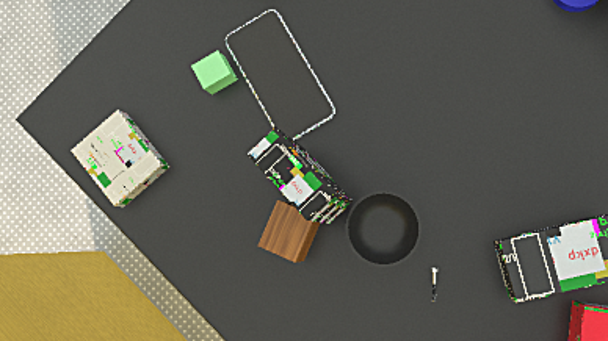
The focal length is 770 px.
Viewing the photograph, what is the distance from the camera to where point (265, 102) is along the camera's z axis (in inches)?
35.35

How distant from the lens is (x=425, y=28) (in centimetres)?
88.4

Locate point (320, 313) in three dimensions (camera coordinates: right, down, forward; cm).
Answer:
(1.9, 16.1, 87.5)

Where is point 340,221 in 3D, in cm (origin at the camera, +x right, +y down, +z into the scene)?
(4.3, 5.8, 88.0)

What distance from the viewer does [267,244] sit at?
2.720 ft

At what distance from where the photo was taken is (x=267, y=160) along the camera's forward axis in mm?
725

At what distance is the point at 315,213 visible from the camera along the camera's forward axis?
726 mm

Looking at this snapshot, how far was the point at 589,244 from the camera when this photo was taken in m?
0.768

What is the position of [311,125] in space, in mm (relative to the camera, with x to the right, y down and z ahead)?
(9, -52, 887)

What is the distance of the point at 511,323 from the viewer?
0.841 metres

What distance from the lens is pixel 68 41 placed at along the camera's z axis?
1.710m

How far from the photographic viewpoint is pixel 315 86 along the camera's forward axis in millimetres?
890
